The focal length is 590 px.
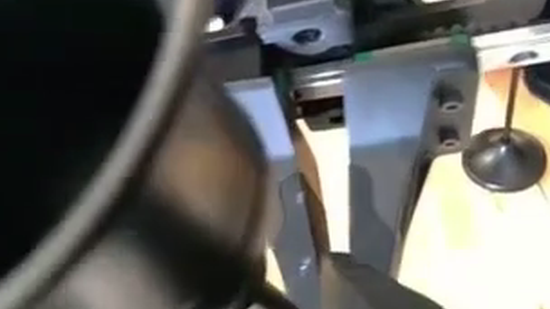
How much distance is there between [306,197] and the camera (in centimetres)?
15.1

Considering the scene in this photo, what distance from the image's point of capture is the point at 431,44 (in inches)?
5.43

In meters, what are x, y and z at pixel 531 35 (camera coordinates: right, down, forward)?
(0.063, -0.029, 0.154)

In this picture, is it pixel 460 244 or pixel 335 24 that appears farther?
pixel 460 244

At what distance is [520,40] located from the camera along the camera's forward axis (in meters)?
0.155

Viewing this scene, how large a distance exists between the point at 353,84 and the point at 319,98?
3.5cm

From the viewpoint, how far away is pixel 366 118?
14.2cm

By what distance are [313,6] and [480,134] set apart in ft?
1.472

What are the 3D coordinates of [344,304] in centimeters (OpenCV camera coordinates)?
(1.1, 2.3, 9.1)

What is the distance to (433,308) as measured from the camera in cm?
8.2

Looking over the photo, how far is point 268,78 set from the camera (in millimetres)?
145

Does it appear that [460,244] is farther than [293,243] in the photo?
Yes

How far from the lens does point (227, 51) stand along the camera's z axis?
151 millimetres

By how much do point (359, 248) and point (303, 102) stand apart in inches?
2.04

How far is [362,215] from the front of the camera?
14.3 cm

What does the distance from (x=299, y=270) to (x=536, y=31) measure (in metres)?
0.083

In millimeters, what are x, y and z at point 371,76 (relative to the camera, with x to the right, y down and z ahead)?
(22, -18, 139)

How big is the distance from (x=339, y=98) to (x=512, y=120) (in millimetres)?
428

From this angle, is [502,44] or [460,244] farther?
[460,244]

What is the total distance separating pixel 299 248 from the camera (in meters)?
0.147

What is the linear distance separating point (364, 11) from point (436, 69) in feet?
0.093
